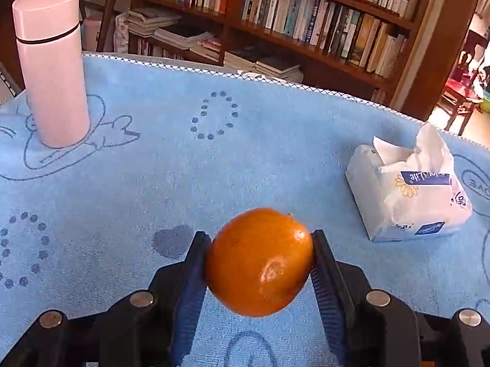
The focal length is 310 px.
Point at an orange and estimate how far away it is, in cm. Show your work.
Position in the image: (259, 261)
Edges: (219, 231), (299, 292)
Span in the image = sqrt((299 - 219)^2 + (292 - 231)^2) = 101 px
Physical span: about 3.6 cm
Distance = focal length * physical span / span in the image = 310 * 3.6 / 101 = 11.0 cm
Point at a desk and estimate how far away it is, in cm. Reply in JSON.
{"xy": [110, 190], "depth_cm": 25.4}
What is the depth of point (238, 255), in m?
0.103
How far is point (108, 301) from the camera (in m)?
0.182
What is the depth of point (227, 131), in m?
0.344
